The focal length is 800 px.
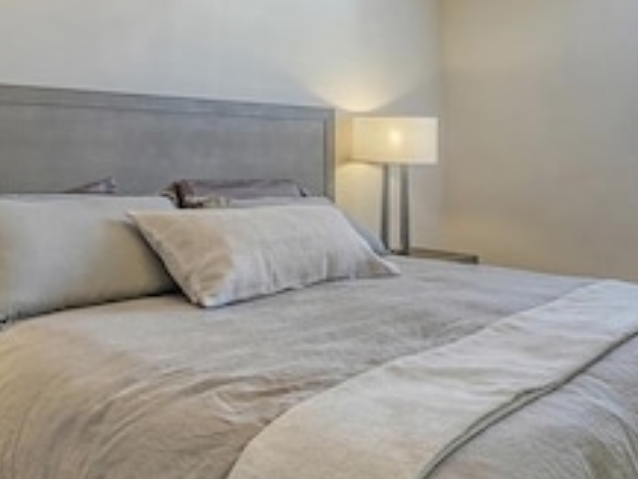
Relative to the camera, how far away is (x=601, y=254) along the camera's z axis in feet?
14.0

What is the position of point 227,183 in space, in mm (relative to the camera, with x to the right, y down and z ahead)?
(-359, -243, 3475)

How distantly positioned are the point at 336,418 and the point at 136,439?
1.41ft

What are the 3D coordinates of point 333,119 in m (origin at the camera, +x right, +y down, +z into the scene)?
(0.10, -0.62, 4.13)

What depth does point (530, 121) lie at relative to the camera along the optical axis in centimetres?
450

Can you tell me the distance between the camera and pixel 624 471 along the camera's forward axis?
1.52 meters

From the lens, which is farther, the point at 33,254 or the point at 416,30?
the point at 416,30

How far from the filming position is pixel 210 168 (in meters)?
3.53

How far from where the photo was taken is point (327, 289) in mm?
2745

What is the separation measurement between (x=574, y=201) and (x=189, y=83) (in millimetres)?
2198

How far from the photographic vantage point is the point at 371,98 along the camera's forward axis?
441 centimetres

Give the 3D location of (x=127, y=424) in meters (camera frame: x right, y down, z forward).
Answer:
(-0.36, 0.36, 1.70)

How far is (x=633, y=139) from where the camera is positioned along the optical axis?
13.4 feet

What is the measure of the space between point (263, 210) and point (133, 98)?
76cm

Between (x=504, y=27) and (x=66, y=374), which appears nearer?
(x=66, y=374)

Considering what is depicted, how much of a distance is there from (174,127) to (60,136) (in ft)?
1.61

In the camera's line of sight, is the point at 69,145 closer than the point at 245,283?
No

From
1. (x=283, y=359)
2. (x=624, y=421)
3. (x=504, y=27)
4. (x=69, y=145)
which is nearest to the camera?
(x=624, y=421)

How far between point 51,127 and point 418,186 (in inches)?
93.0

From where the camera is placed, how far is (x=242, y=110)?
12.0 ft

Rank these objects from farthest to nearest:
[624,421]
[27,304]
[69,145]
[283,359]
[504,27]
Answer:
[504,27] > [69,145] > [27,304] > [283,359] > [624,421]

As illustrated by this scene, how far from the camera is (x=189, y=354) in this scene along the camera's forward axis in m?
1.97

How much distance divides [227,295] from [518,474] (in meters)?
1.38
